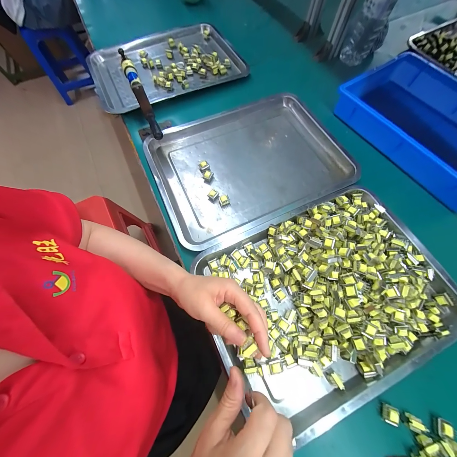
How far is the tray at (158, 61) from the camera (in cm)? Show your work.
Edges: (95, 87), (231, 47)
Actual size ≈ 40.1 cm
Size in pixels = √((231 - 95)² + (87 - 47)²) = 142 px
Focal length ≈ 200 px
Distance from the camera = focal length · actual size / size in pixels = 200 · 40.1 / 142 = 56.5 cm
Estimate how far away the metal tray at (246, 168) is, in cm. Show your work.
Edges: (174, 231), (350, 156)
Actual size ≈ 41.9 cm
Size in pixels = √((350 - 174)² + (231 - 156)²) = 191 px
Distance from the camera = focal length · actual size / size in pixels = 200 · 41.9 / 191 = 43.9 cm
